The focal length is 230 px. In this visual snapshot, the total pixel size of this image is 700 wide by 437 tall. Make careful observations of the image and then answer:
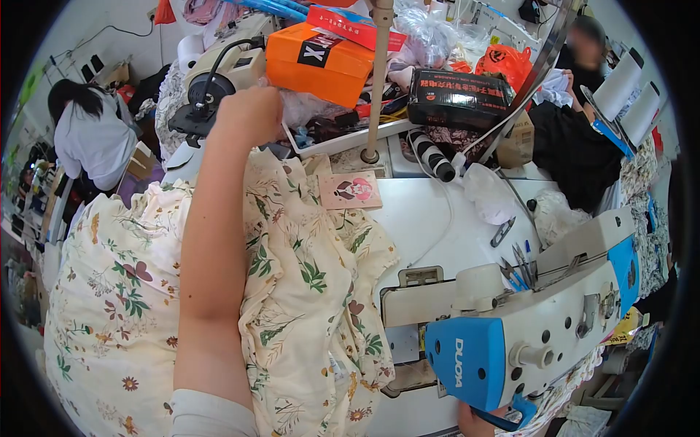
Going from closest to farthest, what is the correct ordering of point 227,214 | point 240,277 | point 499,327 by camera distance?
point 499,327, point 227,214, point 240,277

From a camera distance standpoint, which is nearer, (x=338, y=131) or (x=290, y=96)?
(x=290, y=96)

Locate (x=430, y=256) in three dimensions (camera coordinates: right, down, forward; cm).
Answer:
(14.7, 7.5, 35.2)

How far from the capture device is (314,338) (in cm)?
25.2

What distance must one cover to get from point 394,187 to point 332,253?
182 millimetres

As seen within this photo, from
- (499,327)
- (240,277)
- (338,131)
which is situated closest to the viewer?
(499,327)

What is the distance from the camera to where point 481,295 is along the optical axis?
0.192 metres

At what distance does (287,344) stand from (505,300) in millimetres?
255

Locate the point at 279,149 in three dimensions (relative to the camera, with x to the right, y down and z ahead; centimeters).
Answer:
(-11.6, -11.4, 38.9)

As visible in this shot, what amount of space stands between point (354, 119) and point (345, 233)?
24.3cm

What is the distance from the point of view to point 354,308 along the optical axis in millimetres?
315

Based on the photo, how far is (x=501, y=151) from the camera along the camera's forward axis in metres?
0.415

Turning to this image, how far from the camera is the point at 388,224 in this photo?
380 millimetres

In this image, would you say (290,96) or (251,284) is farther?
(290,96)

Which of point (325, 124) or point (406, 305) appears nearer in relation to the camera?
point (406, 305)

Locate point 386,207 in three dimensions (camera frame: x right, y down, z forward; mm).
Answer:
(78, -7, 394)

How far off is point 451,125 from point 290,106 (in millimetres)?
317

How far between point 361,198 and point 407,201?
0.284ft

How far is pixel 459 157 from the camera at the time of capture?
380mm

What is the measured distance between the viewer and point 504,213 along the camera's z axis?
1.130 ft

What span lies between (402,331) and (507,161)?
1.497ft

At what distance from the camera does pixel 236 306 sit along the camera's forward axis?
0.839ft

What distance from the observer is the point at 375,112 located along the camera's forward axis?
328 millimetres
